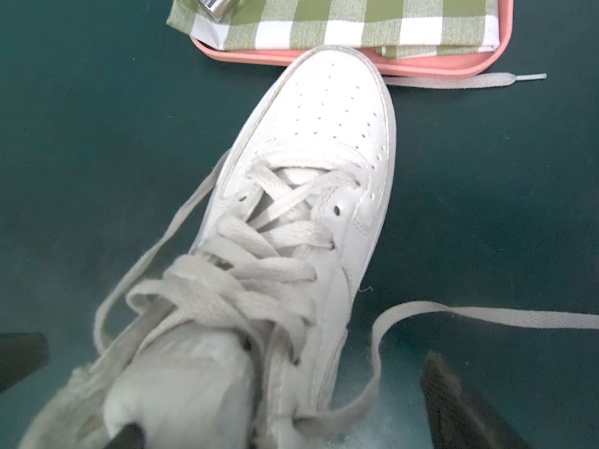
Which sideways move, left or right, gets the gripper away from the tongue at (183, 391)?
Right

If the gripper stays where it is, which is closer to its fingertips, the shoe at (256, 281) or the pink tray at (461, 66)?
The shoe

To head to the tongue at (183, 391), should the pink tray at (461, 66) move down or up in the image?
Down

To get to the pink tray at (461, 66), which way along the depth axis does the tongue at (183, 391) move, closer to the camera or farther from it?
Farther

